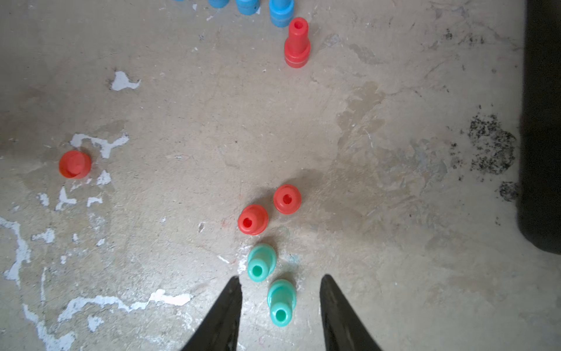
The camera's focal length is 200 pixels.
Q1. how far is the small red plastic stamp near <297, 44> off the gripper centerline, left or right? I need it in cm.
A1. right 1.5

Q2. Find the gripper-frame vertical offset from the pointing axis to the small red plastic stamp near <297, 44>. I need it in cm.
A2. up 10.7

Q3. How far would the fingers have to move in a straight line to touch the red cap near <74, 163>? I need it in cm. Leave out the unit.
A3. 24.2

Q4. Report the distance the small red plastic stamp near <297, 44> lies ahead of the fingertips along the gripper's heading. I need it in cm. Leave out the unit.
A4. 15.1

